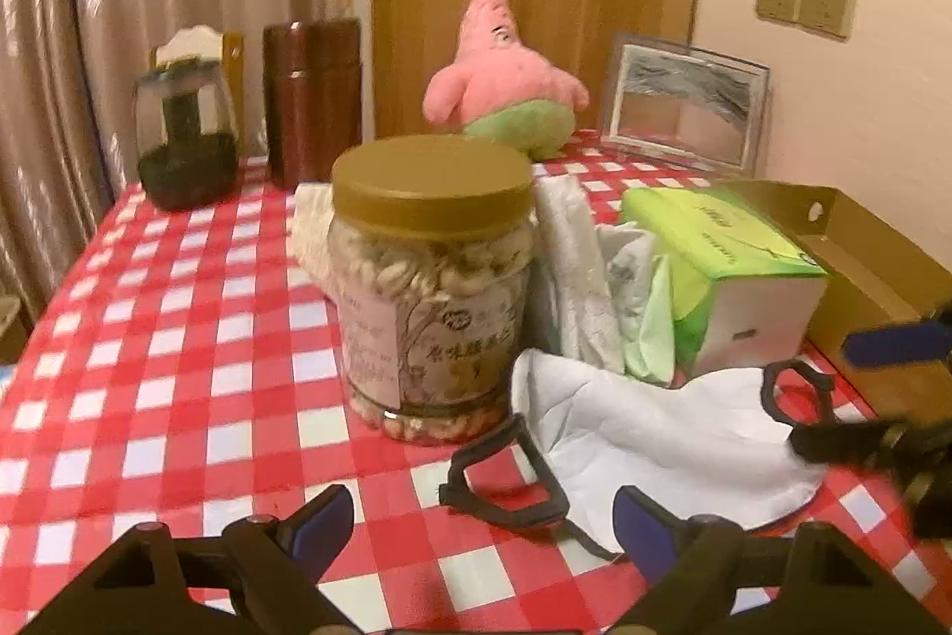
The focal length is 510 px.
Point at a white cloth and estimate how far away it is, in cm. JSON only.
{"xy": [700, 447], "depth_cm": 23.3}
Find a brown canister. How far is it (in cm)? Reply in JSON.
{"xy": [310, 60], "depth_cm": 43.5}
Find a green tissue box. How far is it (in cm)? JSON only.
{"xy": [745, 290], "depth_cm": 26.6}
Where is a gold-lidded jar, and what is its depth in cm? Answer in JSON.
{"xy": [431, 232], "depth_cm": 19.8}
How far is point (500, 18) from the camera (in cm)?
54.1
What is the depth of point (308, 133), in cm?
48.3
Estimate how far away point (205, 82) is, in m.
0.426
